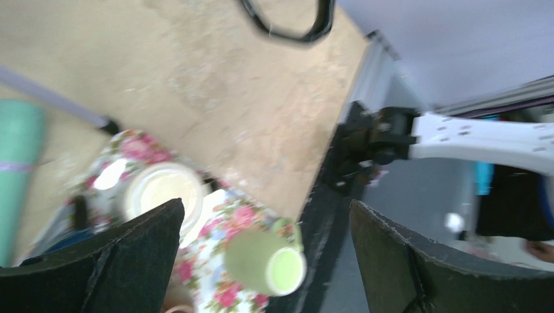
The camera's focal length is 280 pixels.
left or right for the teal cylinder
left

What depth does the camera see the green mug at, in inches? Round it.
13

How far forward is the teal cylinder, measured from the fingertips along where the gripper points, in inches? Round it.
5

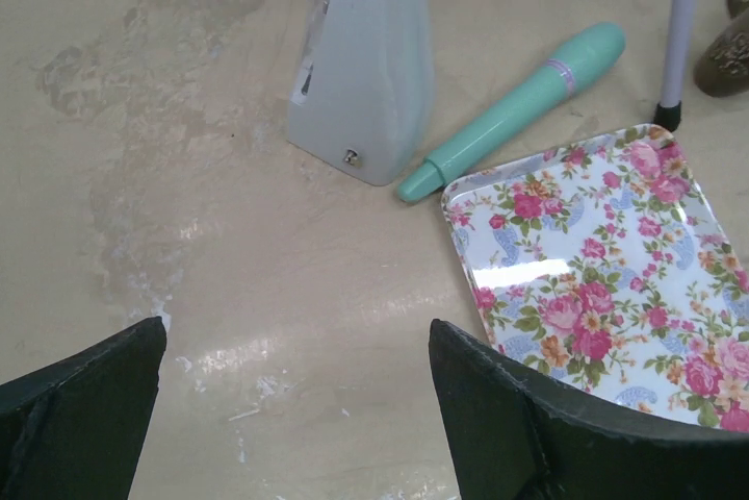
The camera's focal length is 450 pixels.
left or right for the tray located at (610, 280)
right

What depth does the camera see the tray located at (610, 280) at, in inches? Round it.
15

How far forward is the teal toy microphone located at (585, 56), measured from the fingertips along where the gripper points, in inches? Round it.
12

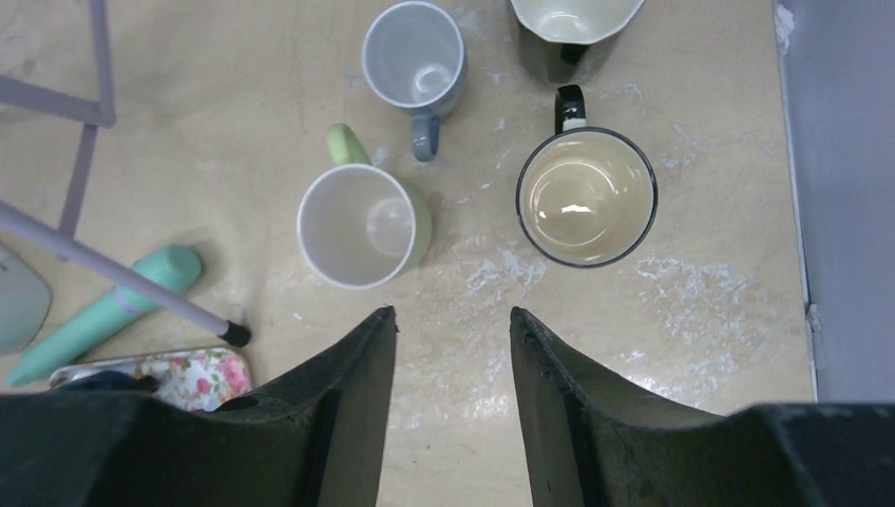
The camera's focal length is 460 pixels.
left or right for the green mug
left

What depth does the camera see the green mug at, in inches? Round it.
15

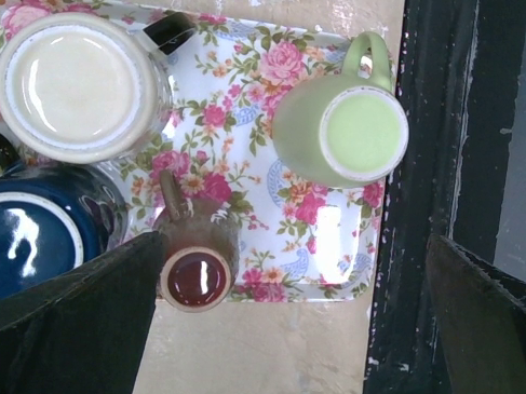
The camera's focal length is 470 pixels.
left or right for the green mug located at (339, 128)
right

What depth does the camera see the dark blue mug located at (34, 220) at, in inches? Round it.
10

